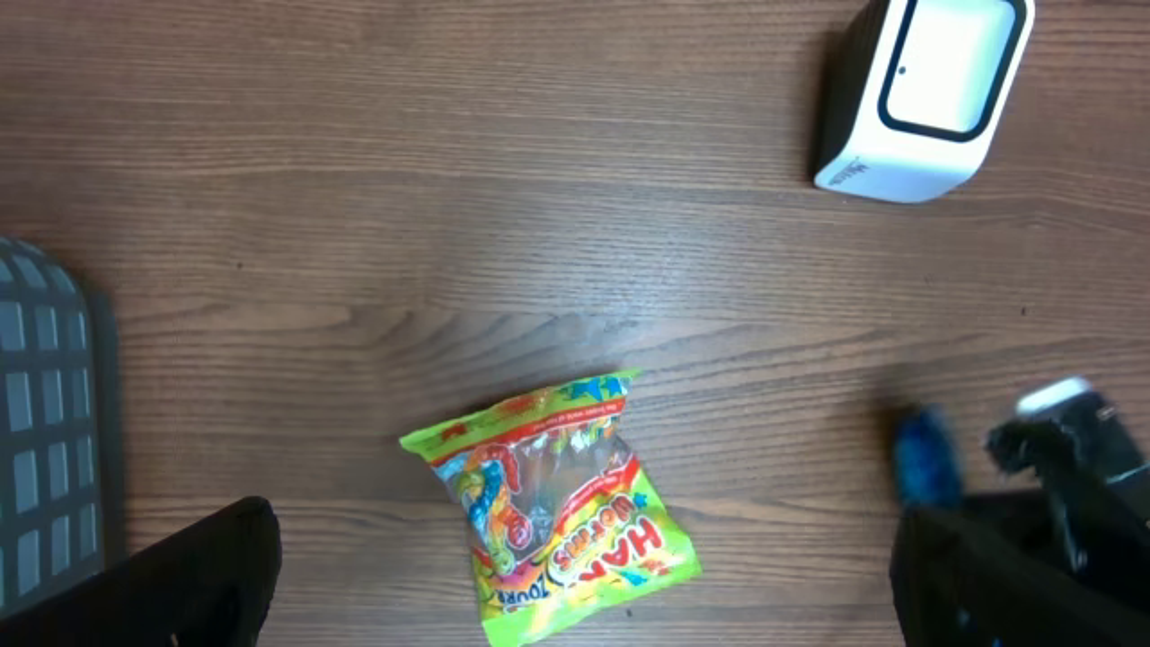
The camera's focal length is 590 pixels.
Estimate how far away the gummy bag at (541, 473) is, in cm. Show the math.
Physical size ~ 14.6 cm
Edges: (515, 397), (590, 613)
Apparent size = sqrt((590 - 515)**2 + (613 - 397)**2) = 229 px
Distance = focal length * physical size / apparent size = 590 * 14.6 / 229 = 37.6 cm
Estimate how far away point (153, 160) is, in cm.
36.6
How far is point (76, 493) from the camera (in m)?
0.30
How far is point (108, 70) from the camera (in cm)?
36.5
